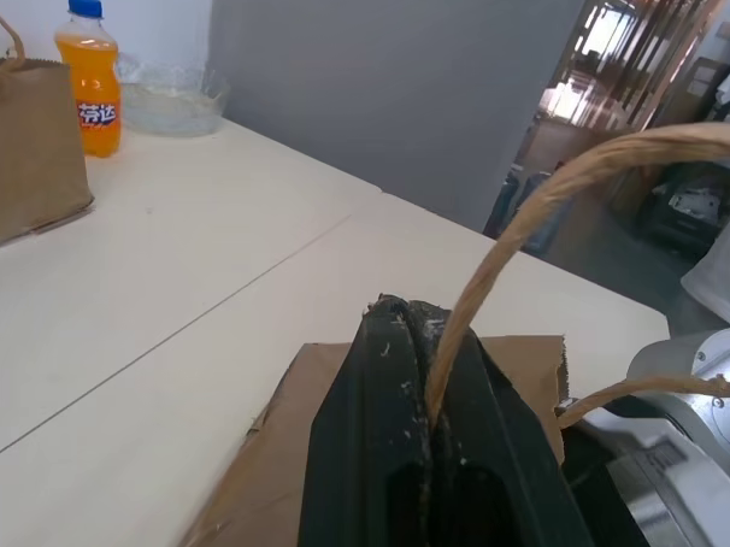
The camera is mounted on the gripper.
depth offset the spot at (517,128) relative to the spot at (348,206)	16.6 cm
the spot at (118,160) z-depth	53.9 cm
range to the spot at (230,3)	75.2 cm
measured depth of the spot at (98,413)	27.6 cm
